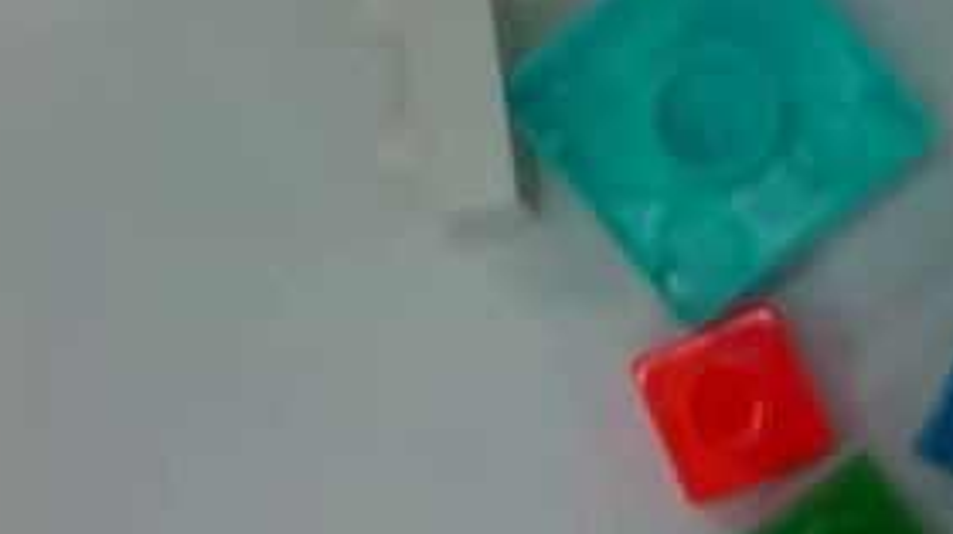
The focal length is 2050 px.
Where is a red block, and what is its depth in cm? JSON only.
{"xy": [733, 409], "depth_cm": 20.3}
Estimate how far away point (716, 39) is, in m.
0.207
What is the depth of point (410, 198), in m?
0.216
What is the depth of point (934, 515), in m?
0.207
